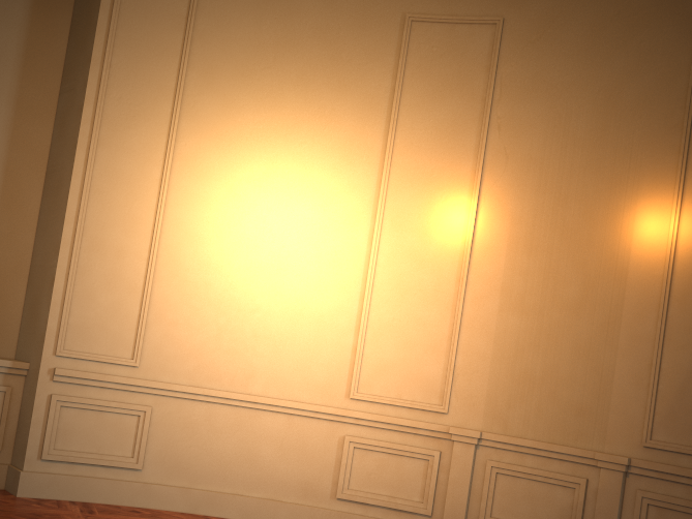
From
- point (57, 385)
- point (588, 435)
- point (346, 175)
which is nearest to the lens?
point (588, 435)

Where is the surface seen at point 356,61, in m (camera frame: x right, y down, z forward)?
(0.07, -1.44, 6.81)

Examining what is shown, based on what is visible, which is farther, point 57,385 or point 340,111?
point 340,111

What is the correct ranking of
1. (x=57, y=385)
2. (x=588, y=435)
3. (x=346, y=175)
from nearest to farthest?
(x=588, y=435) < (x=57, y=385) < (x=346, y=175)

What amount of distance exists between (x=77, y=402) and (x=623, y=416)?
3610 mm

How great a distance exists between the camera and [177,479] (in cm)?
639

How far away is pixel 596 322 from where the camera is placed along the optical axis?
592 centimetres

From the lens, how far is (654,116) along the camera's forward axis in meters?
5.95

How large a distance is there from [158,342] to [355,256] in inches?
60.1

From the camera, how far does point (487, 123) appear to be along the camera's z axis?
6.51 m

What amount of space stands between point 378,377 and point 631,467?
182 cm

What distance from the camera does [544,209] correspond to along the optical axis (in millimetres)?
6255

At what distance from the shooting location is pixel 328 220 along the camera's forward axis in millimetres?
6669

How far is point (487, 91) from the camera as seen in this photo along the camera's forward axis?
258 inches

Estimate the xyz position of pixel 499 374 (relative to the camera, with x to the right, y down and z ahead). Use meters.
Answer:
(1.04, 0.78, 6.19)

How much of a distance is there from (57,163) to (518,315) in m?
3.42

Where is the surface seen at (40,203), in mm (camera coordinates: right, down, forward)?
(-2227, -409, 6702)

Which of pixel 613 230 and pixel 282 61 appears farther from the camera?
pixel 282 61

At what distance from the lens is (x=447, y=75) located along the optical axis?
669 cm

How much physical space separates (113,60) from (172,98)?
0.47 metres

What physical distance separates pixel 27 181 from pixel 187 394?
6.35 ft

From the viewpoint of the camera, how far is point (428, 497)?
620cm

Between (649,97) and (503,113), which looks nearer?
(649,97)
